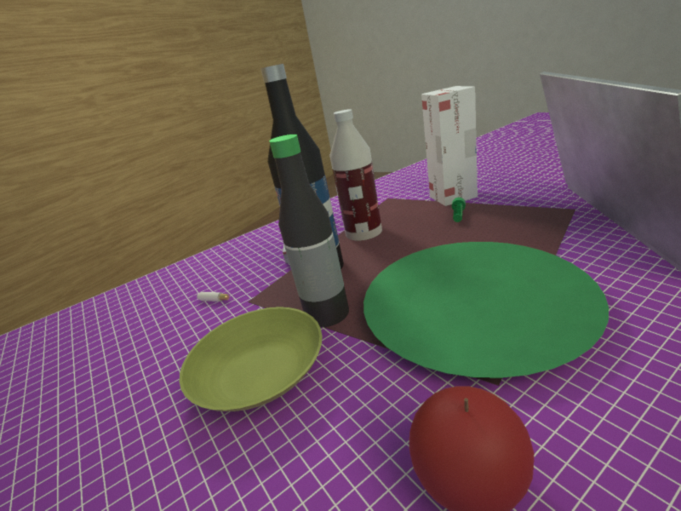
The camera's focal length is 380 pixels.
A straight line from the bottle near <354, 180> to the spot at <282, 326> would be 28 centimetres long.
From the spot at <216, 364> to the box near <450, 143> it is 54 centimetres.
The camera depth at the spot at <92, 234> is 247 centimetres.
The camera is separated from the bottle near <354, 180> by 63 centimetres.
